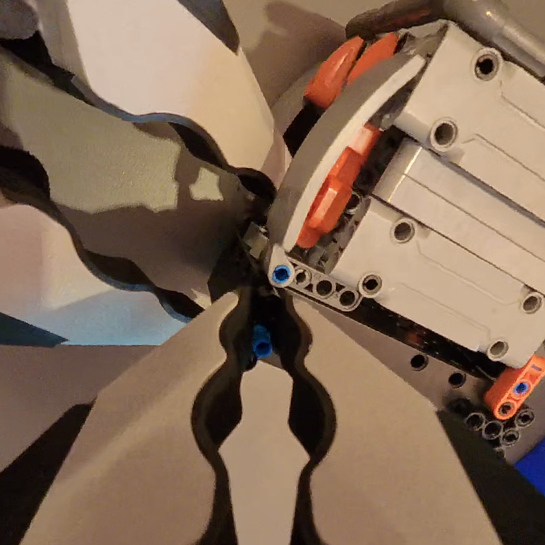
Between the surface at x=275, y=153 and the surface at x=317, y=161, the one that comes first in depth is the surface at x=317, y=161.
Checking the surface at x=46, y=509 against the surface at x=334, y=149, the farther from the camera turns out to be the surface at x=334, y=149.
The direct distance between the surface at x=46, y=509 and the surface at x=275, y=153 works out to 0.11 metres.
